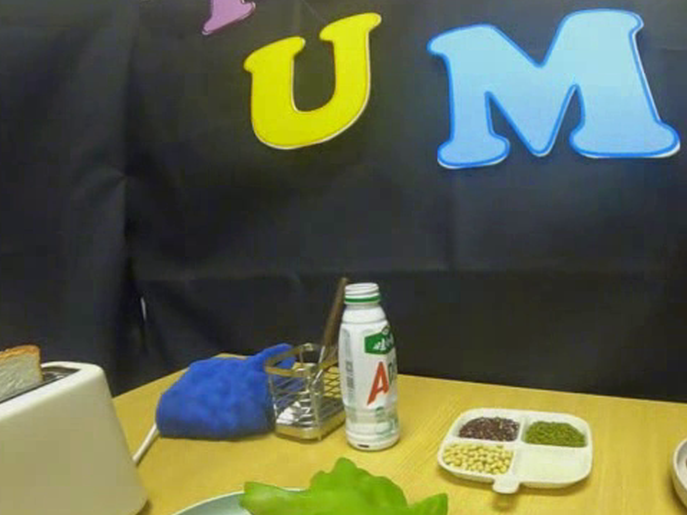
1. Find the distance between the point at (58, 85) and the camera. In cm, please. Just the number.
96.8
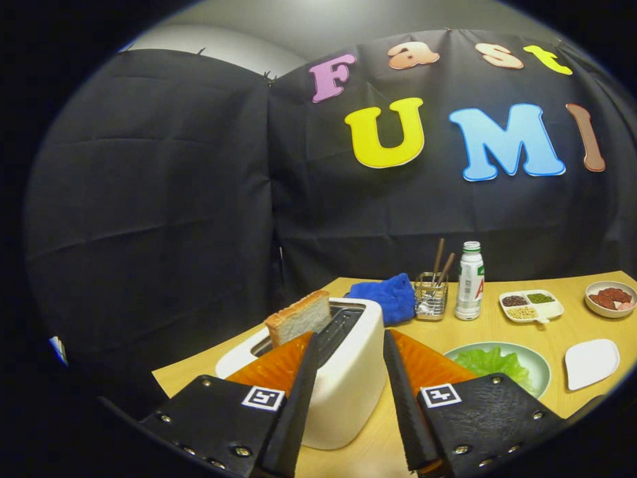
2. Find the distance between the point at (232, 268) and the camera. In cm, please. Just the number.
90.5
